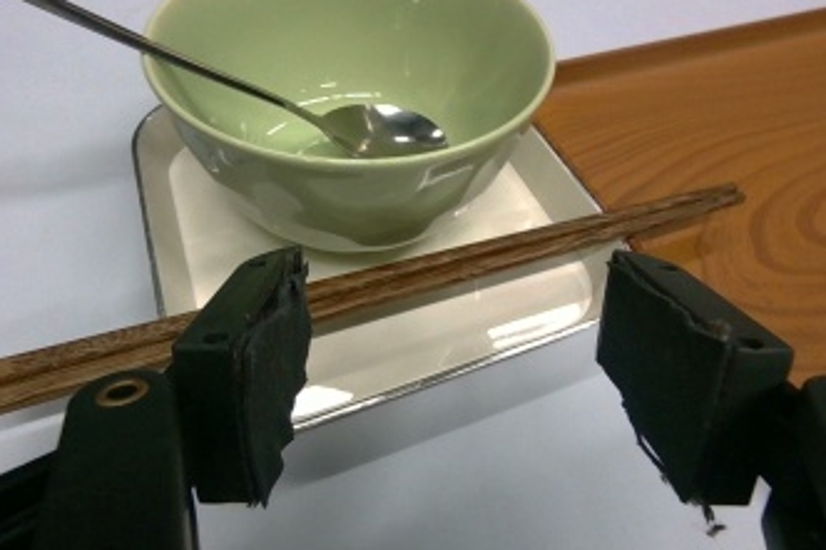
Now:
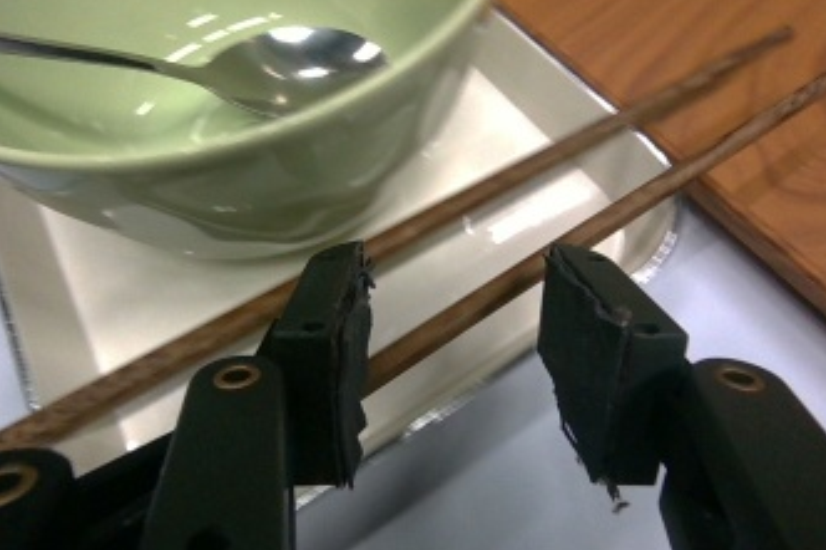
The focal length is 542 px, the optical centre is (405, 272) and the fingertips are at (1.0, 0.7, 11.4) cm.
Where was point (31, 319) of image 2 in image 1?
[164, 257]
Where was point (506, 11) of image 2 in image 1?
[539, 127]
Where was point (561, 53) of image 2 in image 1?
[572, 165]
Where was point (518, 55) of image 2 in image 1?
[541, 160]
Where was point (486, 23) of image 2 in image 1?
[524, 133]
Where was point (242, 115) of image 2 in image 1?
[336, 152]
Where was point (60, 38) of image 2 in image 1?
[230, 72]
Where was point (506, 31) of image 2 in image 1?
[536, 141]
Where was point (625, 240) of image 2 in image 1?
[579, 311]
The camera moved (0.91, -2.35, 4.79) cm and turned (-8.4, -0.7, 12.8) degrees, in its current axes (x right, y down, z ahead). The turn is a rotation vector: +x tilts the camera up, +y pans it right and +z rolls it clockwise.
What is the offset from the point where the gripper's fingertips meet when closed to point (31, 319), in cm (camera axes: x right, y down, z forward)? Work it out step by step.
Same point in image 1: (164, 257)
Lens distortion: small
With the camera's turn undone = (164, 257) rotated by (8.4, 0.7, -12.8) degrees = (164, 231)
Parallax in x = 164 - 31 = 133 px
Pixels from centre = 164 - 405 = -241 px
Depth = (focal length * move right - pixels from centre * move ahead) / parallax = (542 * 0.91 - (-241) * 4.79) / 133 = (493.22 - (-1154.39)) / 133 = 1647.61 / 133 = 12.4 cm
Right of the camera = (x - centre x) * depth / focal length = (31 - 405) * 12.4 / 542 = -8.6 cm
Down from the camera = (y - centre y) * depth / focal length = (319 - 272) * 12.4 / 542 = 1.1 cm
Offset = (right, down, depth) - fingertips = (-8.6, 1.1, 12.4) - (1.0, 0.7, 11.4) = (-9.6, 0.4, 1.0) cm
Between the fingers? no
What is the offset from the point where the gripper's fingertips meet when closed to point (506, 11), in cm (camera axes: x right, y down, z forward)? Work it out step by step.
Same point in image 1: (539, 127)
Lens distortion: small
With the camera's turn undone = (539, 127) rotated by (8.4, 0.7, -12.8) degrees = (507, 9)
Parallax in y = 9 - 11 = -2 px, too small to triangulate
Depth by eye: about 16.3 cm
Right of the camera = (x - centre x) * depth / focal length = (506 - 405) * 16.3 / 542 = 3.0 cm
Down from the camera = (y - centre y) * depth / focal length = (11 - 272) * 16.3 / 542 = -7.8 cm
Offset = (right, down, depth) - fingertips = (3.0, -7.8, 16.3) - (1.0, 0.7, 11.4) = (2.0, -8.5, 4.9) cm
Between the fingers? no
